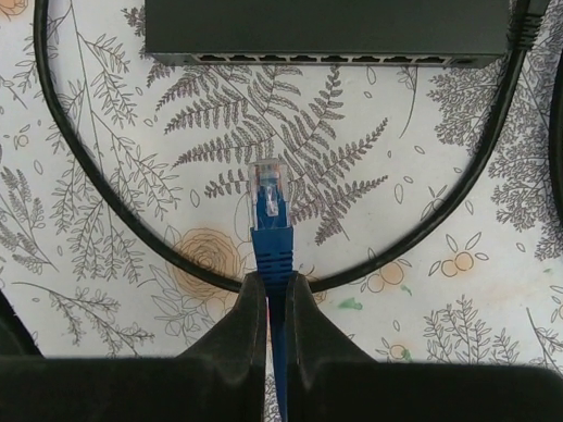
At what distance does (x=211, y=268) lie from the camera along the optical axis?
23.0cm

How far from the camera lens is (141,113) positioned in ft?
0.742

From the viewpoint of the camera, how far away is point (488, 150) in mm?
204

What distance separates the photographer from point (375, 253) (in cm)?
22.0

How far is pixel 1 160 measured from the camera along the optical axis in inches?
9.33

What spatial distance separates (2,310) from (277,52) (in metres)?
0.213

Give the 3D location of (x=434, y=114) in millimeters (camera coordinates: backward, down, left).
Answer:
(-211, -47, -75)

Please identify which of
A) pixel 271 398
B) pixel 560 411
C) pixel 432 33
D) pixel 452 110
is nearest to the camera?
pixel 560 411

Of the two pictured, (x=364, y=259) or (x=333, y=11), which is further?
(x=364, y=259)

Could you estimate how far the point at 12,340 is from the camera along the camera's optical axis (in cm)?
24.7

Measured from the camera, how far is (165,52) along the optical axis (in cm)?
19.8

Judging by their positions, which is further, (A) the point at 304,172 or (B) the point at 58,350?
(B) the point at 58,350

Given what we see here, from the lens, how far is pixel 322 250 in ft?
0.730

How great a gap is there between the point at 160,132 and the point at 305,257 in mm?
101

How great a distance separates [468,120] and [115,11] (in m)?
0.187

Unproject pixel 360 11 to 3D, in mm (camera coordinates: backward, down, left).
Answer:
(-187, -86, -34)

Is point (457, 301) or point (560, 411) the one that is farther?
point (457, 301)

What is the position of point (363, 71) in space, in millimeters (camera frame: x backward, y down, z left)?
(-212, -69, -40)

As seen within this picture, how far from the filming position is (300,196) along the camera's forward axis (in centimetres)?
22.1

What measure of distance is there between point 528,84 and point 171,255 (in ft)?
0.650

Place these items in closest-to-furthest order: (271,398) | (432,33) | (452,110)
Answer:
(432,33)
(452,110)
(271,398)

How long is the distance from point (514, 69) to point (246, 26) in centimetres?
12.4

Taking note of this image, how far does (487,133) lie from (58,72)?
22.2cm
